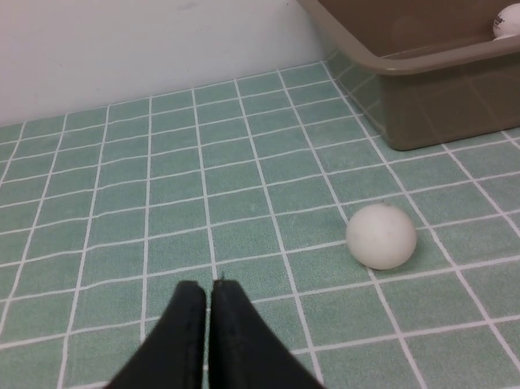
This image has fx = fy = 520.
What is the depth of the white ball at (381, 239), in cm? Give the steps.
Physical size ≈ 4.0 cm
Edge pixels: (381, 203), (381, 269)
Size in the image = 269 − 203 = 66 px
Depth = focal length × physical size / size in the image = 520 × 4.0 / 66 = 31.5 cm
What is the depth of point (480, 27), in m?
0.520
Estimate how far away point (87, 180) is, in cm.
45.0
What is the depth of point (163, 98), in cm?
54.9
